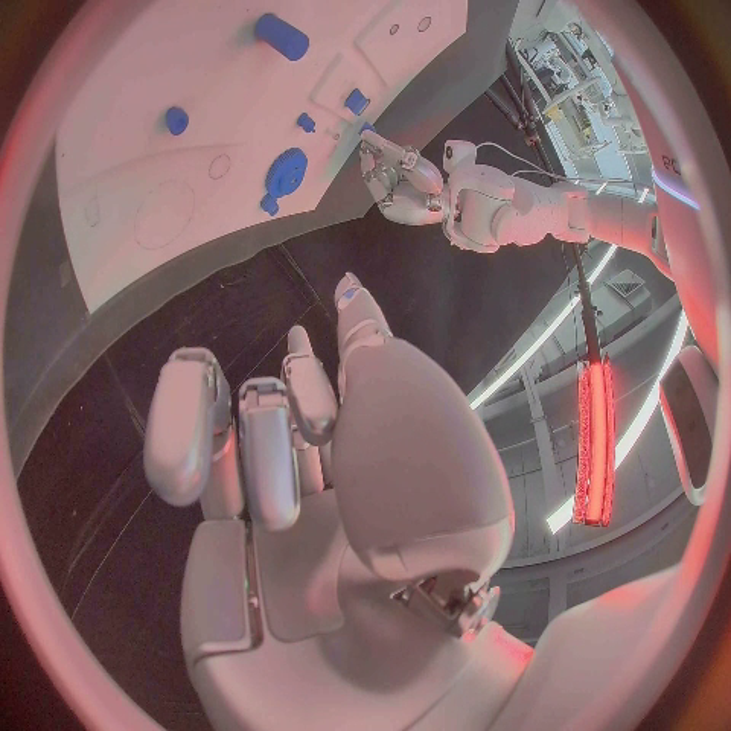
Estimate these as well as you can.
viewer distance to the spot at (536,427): 1825mm
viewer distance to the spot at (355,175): 389mm
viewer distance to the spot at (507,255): 911mm
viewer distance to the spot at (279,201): 264mm
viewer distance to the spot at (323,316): 1103mm
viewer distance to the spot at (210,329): 625mm
